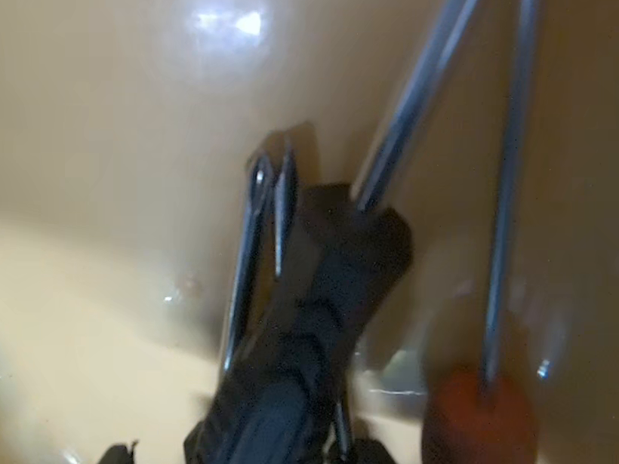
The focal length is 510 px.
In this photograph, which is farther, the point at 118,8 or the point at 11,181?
the point at 11,181

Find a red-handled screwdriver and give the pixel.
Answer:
(478, 456)

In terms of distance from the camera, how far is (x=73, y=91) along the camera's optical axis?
7.9cm

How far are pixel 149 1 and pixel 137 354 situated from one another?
8.7cm

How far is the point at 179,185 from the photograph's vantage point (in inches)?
3.52

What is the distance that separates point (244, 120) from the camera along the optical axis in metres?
0.079

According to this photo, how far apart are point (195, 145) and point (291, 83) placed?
1.9cm

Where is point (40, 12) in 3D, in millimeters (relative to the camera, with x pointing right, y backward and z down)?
(-41, -70, -31)

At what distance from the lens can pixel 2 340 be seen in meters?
0.132

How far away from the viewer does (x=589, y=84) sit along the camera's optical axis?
0.070 m

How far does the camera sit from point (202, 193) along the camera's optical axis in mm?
90

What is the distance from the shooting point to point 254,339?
3.59 inches

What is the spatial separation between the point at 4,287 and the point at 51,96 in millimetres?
60

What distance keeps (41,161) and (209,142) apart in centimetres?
3.4

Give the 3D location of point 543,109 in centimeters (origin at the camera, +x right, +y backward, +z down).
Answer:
(3.1, -7.4, -1.6)

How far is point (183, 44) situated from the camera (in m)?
0.072
